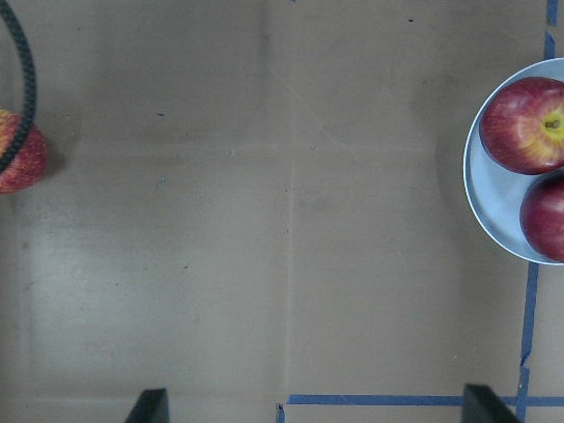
The camera sees the point at <400, 11> at a depth of 433 mm.
The point at <273, 328> is farther from the camera than the point at <563, 188> by 62 mm.
The depth at the point at <227, 12> is 430 mm.
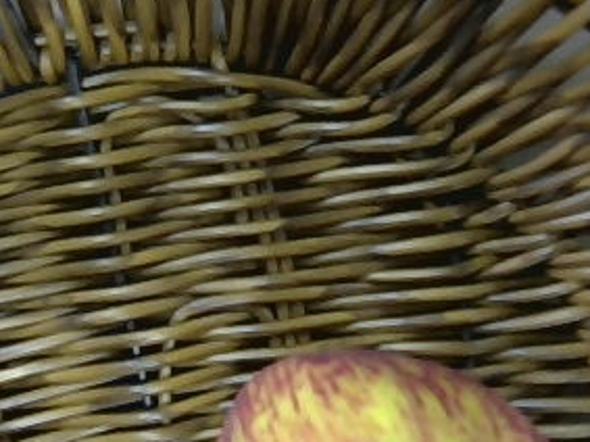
The camera sees the point at <311, 280> at a depth of 206 mm.
The depth at the point at <465, 165> is 201 mm.
